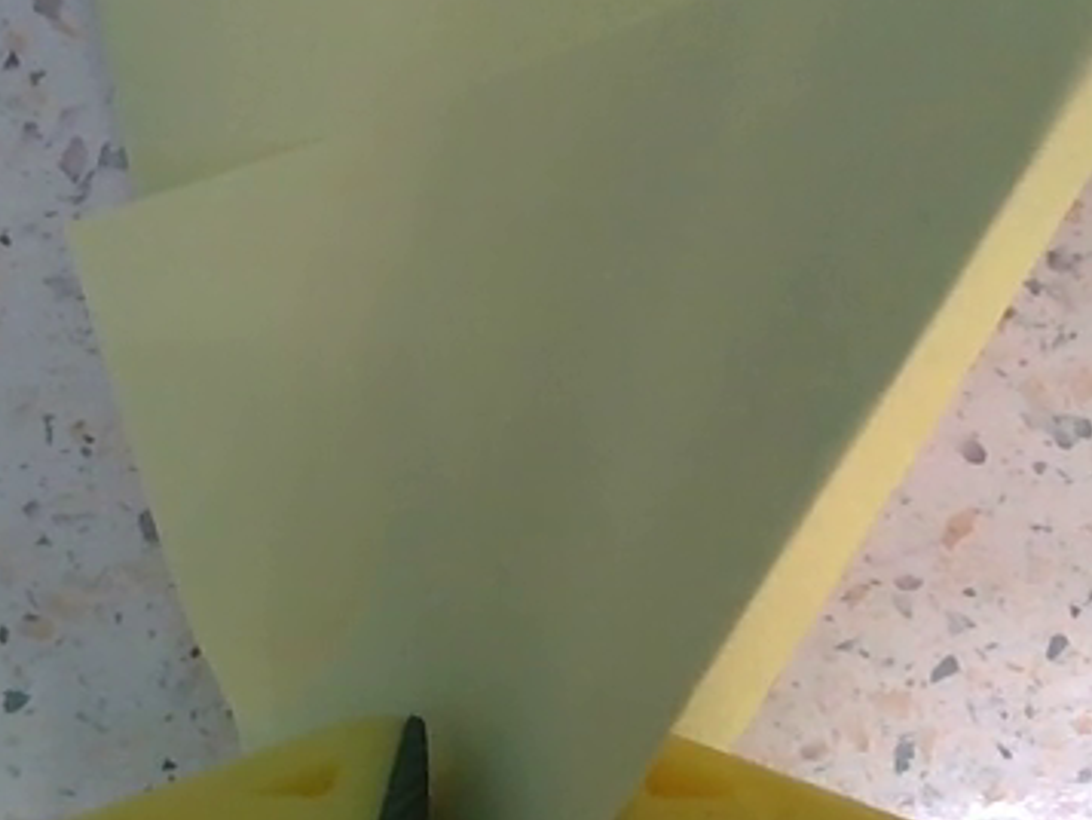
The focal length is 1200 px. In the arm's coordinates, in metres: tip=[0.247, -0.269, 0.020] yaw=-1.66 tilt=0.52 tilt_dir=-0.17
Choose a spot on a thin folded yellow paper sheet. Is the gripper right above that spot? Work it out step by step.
Thin folded yellow paper sheet: pixel (506, 374)
Going straight down, the gripper lands at: (490, 778)
Gap right in the picture ≈ 0.002 m
Gap up in the picture ≈ 0.031 m
Picture right, in the arm's axes = (cos(yaw), sin(yaw)) = (cos(-1.66), sin(-1.66)) = (-0.089, -0.996)
Picture up, in the arm's axes = (-sin(yaw), cos(yaw)) = (0.996, -0.089)
Move = gap right · picture right + gap up · picture up = 0.002 · (-0.089, -0.996) + 0.031 · (0.996, -0.089) = (0.031, -0.005) m
Goal = tip + move = (0.247, -0.269) + (0.031, -0.005) = (0.278, -0.274) m
Length of the move = √(0.031² + (-0.005)²) = 0.031 m
Lined up (within 0.02 m)? 0.031 ≥ 0.02, so no
